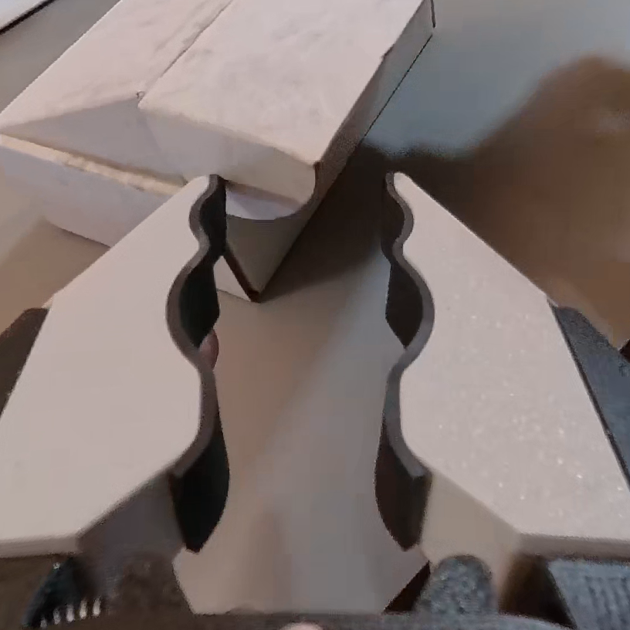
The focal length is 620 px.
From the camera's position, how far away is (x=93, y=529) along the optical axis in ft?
0.220

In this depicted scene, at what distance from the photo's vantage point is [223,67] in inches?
5.76

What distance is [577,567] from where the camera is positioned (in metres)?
0.065

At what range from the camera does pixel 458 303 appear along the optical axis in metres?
0.095

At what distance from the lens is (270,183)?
144mm
